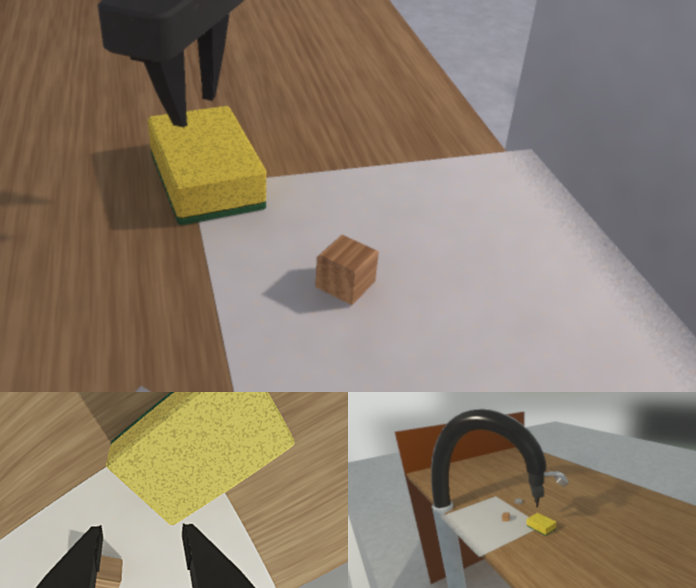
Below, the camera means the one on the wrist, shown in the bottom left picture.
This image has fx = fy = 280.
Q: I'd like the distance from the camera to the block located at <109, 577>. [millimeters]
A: 230 mm.
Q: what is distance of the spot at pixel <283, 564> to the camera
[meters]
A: 0.285 m.
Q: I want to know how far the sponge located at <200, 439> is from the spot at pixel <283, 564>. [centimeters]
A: 20.1 cm.
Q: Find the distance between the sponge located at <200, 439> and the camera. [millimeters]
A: 155 mm.
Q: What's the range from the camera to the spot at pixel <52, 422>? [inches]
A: 6.8 in.
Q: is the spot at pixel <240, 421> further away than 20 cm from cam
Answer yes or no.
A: No.
